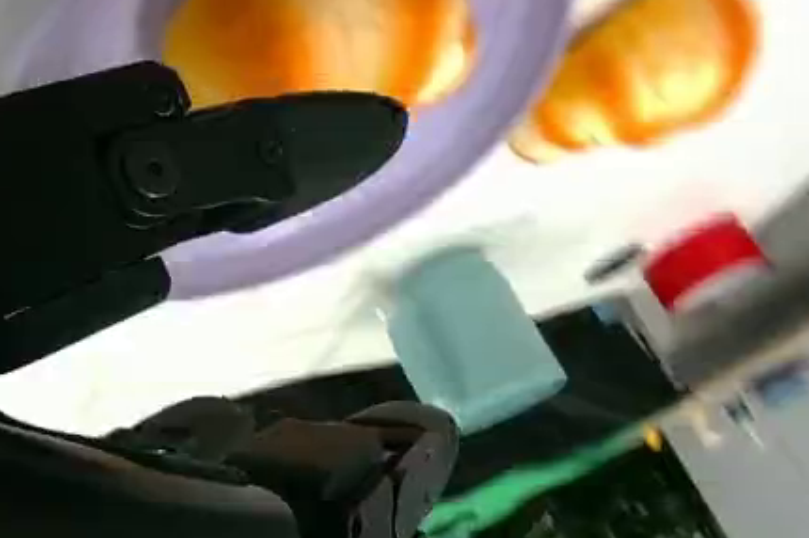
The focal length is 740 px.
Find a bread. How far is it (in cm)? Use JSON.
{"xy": [322, 2], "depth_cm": 18.5}
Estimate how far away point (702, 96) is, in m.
0.30
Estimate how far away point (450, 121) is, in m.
0.29
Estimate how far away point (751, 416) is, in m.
2.15
